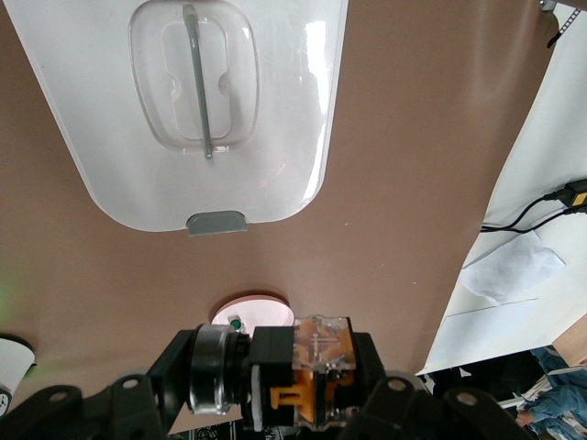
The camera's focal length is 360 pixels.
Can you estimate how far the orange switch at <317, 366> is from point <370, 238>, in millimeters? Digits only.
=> 586
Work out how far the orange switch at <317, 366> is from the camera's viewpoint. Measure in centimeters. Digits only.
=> 12.6
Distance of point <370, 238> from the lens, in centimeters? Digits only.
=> 69.5
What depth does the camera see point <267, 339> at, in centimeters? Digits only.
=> 13.9
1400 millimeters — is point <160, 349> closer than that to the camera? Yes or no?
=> Yes
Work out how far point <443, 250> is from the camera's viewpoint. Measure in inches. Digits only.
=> 30.4
